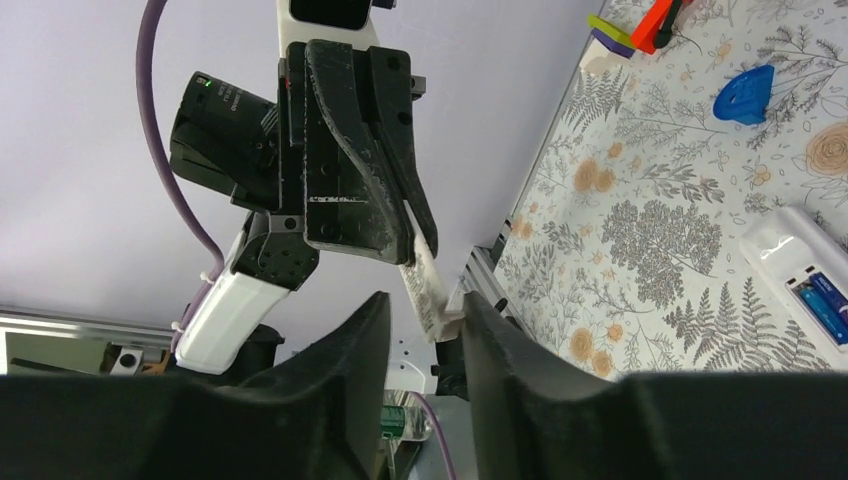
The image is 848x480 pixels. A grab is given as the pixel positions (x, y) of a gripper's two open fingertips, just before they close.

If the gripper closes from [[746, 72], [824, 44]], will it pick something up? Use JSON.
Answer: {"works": false, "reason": "slips"}

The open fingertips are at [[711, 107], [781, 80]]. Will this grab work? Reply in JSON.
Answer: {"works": true}

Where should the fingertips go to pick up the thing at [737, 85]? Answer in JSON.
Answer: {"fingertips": [[707, 137], [798, 65]]}

